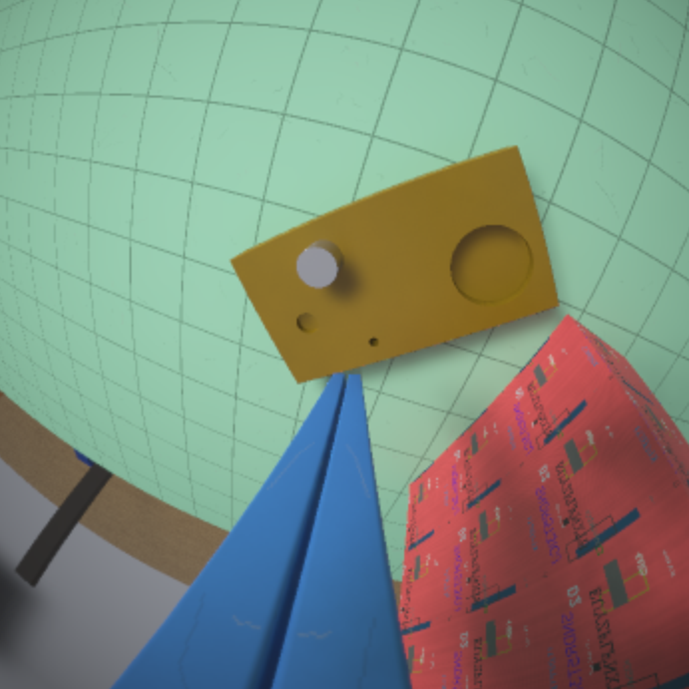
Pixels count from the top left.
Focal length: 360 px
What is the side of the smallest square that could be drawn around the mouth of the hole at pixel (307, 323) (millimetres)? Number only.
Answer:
10
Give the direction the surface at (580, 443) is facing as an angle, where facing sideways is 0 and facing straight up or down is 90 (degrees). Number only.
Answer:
0
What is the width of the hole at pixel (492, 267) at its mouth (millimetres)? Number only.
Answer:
34
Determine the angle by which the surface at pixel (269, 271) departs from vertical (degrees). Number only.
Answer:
90
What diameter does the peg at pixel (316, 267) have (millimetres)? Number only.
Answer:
16
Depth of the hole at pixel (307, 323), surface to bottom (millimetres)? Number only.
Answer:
3
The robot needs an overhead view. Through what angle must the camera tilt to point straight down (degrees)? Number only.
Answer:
32
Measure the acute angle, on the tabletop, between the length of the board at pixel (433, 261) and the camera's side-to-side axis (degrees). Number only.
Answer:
25
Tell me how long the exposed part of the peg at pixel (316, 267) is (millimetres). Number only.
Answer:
12
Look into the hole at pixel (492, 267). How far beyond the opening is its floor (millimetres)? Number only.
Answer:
6
